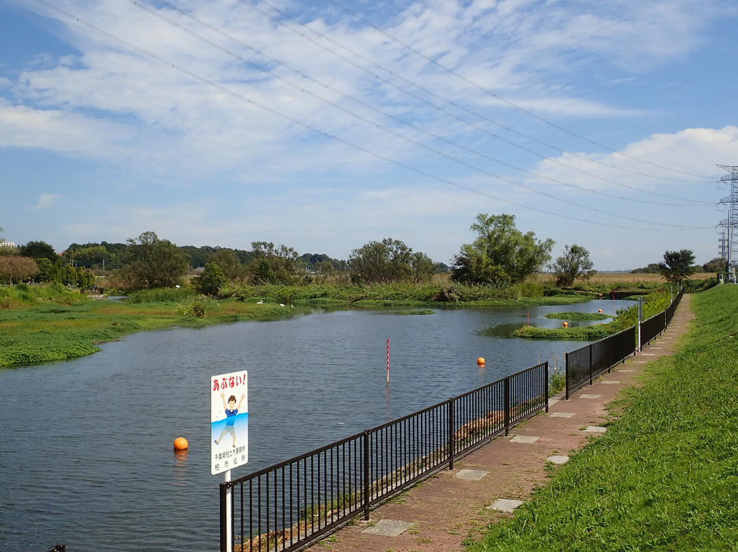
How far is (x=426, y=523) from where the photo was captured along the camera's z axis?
7727mm

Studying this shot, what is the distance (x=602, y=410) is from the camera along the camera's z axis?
45.8 feet

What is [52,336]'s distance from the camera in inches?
1436

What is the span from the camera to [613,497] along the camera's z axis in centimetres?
721

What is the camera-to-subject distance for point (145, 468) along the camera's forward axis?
44.8 feet

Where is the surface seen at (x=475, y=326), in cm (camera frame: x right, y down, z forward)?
(818, 387, 4909)

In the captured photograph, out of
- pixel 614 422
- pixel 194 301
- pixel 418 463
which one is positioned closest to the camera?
pixel 418 463

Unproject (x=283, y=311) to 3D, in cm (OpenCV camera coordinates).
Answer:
(-937, 392, 6969)

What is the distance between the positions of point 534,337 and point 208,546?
32019mm

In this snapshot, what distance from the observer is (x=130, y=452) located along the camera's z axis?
1492 centimetres

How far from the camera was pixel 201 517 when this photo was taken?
36.1ft

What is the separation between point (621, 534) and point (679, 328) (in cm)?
3087

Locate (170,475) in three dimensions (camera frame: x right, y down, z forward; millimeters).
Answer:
(-4119, 4133, 13227)

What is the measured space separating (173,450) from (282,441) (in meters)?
2.56

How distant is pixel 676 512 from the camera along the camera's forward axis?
6316 millimetres

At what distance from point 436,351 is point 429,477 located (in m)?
23.8

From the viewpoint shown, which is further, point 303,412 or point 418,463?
point 303,412

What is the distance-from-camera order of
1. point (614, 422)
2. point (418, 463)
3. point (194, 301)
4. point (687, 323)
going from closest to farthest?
point (418, 463) → point (614, 422) → point (687, 323) → point (194, 301)

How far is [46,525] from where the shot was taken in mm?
10781

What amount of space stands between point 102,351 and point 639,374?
2706 cm

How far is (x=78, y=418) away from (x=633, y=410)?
1487 cm

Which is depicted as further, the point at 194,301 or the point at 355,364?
the point at 194,301
